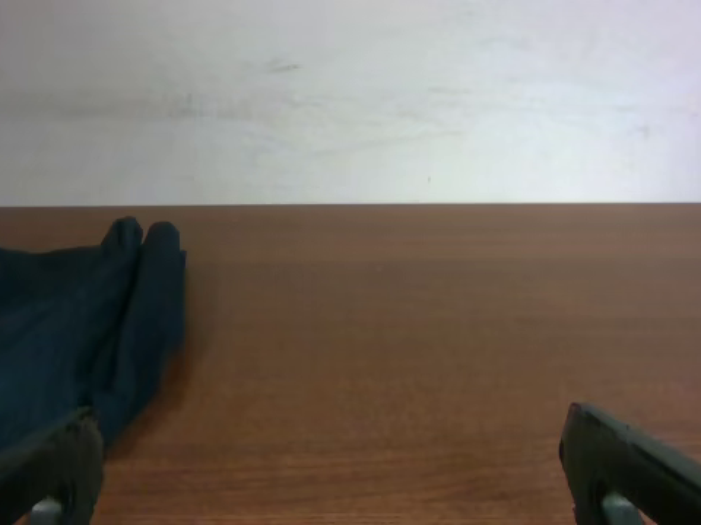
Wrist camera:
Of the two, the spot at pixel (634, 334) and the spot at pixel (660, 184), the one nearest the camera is the spot at pixel (634, 334).
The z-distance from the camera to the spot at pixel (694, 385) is 14 in.
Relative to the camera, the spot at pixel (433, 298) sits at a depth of 17 in.
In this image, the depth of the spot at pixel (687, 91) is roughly 23 in.
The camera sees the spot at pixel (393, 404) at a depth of 13 in.
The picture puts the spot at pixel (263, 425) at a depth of 12 in.
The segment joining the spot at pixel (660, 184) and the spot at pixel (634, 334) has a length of 13 in.
